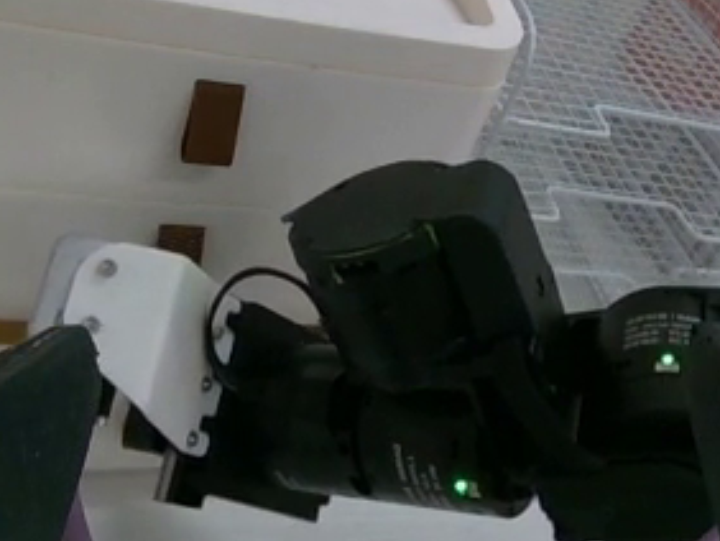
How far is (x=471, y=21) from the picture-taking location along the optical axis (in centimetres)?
46.0

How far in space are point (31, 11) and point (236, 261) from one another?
0.15 metres

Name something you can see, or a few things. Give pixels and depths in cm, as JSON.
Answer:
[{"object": "drawer box", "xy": [111, 98], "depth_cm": 39.1}]

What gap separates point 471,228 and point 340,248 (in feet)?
0.13

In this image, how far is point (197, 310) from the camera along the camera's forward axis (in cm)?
36.2

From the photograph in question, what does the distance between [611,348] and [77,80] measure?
22.1 cm

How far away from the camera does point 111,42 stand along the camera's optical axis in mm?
374

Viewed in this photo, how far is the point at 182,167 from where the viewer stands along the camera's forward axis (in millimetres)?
423

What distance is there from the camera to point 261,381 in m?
0.38

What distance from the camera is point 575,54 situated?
2.627 ft

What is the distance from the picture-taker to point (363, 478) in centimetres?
35.8

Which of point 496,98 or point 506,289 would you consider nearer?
point 506,289

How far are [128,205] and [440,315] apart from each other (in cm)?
17.8

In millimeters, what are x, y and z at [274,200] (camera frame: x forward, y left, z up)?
(448, 37, 32)

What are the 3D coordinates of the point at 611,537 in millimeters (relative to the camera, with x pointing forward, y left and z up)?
(311, -79, -83)

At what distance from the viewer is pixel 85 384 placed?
0.15 m

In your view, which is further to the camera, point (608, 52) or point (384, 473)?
point (608, 52)

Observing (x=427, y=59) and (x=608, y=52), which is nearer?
(x=427, y=59)
